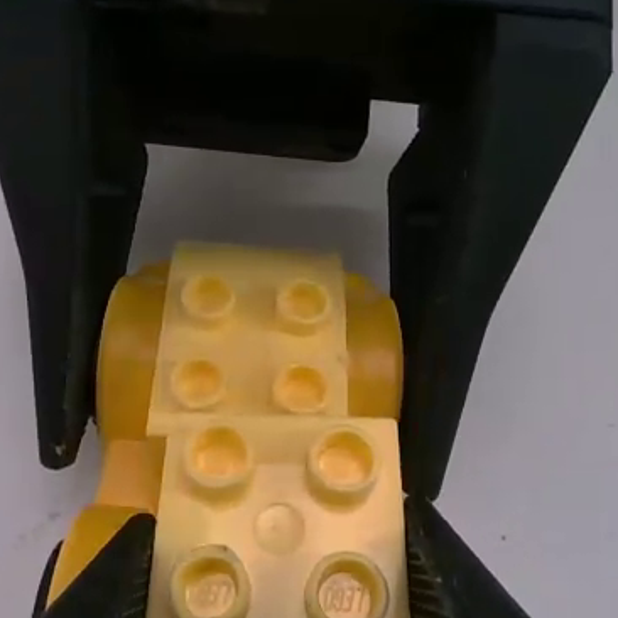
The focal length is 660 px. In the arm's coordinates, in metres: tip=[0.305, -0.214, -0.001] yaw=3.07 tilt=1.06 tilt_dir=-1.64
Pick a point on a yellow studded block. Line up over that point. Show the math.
Yellow studded block: pixel (281, 520)
Spot straight below the gripper: (261, 546)
Gap right in the picture ≈ 0.003 m
Gap up in the picture ≈ 0.000 m
Picture right, in the arm's axes = (cos(yaw), sin(yaw)) = (cos(3.07), sin(3.07)) = (-0.997, 0.072)
Picture up, in the arm's axes = (-sin(yaw), cos(yaw)) = (-0.072, -0.997)
Move = gap right × picture right + gap up × picture up = 0.003 × (-0.997, 0.072) + 0.000 × (-0.072, -0.997) = (-0.003, 0.000) m
Goal = tip + move = (0.305, -0.214) + (-0.003, 0.000) = (0.302, -0.214) m
Distance to move = √((-0.003)² + 0.000²) = 0.003 m
Lined up already (within 0.02 m)? 0.003 < 0.02, so yes
